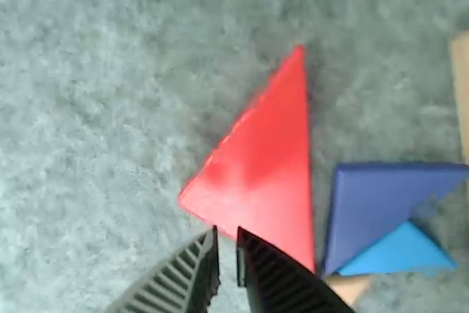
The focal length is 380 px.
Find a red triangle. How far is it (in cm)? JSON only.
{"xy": [251, 185], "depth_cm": 13.9}
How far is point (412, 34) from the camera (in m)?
0.12
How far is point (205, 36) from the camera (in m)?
0.12
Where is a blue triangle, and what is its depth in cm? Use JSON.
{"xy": [375, 195], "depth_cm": 13.9}
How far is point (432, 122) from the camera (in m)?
0.14
